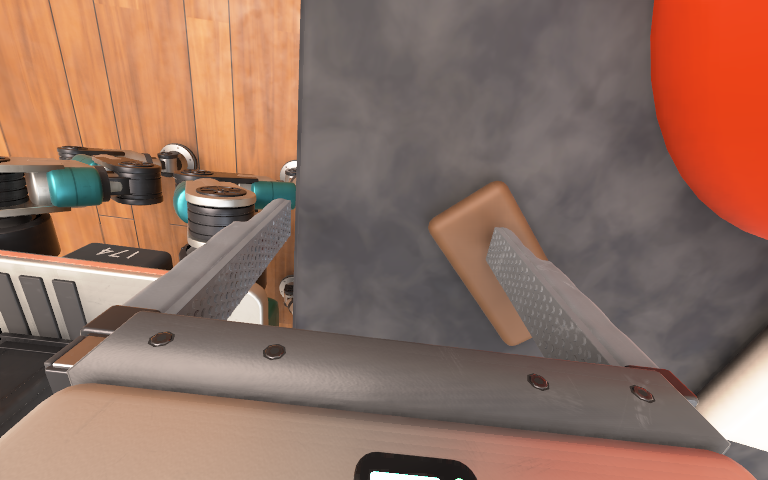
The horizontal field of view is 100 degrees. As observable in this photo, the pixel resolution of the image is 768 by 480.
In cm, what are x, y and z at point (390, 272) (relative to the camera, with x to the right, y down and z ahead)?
(0.5, 2.5, 25.0)

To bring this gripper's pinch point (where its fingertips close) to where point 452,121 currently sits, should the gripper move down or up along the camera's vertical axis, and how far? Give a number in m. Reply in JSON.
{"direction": "up", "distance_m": 0.070}

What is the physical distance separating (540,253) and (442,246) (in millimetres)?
69

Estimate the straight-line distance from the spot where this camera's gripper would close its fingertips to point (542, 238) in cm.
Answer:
11.5

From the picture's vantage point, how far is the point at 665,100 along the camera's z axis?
19.1cm

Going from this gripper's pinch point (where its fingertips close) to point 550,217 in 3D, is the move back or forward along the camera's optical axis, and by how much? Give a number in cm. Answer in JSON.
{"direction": "forward", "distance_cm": 2.2}

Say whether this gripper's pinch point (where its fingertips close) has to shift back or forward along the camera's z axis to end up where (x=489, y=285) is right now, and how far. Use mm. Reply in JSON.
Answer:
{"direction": "forward", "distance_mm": 26}

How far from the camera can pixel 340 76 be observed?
0.646ft

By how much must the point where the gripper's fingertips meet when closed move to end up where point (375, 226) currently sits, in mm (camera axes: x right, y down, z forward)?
(-11, -4, 27)

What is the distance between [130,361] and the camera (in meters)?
0.06

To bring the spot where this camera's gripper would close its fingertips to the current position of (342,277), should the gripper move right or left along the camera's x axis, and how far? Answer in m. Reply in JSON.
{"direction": "left", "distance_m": 0.037}

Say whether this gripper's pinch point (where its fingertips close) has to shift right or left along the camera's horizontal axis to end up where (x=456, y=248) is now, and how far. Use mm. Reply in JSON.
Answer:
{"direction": "right", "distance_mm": 45}

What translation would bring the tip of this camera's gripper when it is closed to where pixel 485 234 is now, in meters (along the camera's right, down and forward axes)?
(0.064, 0.002, 0.011)

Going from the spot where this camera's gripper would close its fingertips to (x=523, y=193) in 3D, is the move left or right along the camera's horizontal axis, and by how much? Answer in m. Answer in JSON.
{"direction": "right", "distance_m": 0.092}

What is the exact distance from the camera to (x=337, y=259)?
0.25m

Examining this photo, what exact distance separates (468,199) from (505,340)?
0.12m

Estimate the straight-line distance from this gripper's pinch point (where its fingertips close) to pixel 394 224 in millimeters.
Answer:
27

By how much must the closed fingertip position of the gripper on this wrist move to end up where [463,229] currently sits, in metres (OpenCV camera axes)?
(0.049, -0.001, 0.010)

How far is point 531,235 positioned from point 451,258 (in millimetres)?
56

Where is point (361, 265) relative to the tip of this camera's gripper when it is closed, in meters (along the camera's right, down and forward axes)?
(-0.022, 0.026, 0.040)
